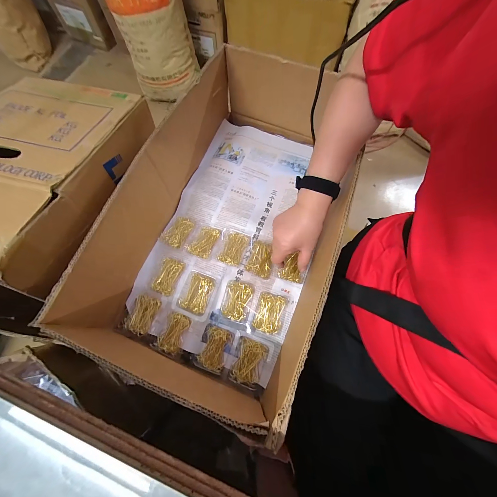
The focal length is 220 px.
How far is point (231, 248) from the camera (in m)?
0.447
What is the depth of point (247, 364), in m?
0.384
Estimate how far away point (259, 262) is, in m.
0.433
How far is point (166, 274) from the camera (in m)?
0.425
